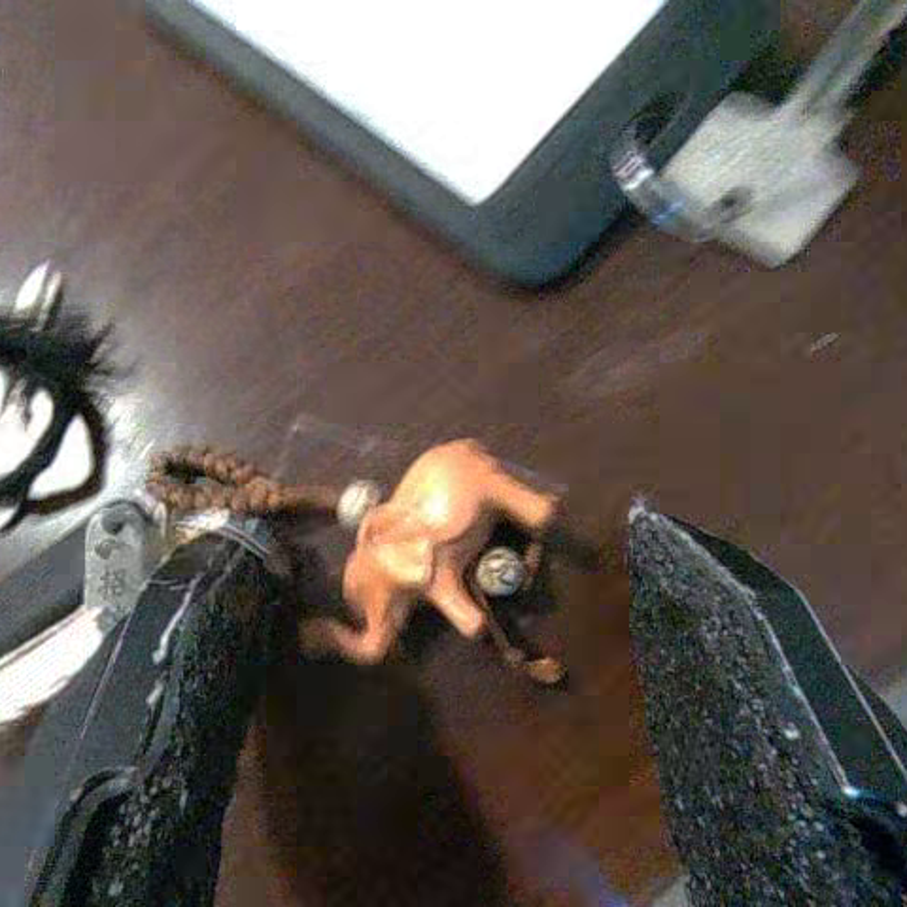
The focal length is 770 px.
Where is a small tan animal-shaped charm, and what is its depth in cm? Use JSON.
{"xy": [422, 539], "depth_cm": 10.2}
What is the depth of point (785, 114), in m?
0.11
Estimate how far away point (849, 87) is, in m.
0.12
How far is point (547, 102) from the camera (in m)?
0.12
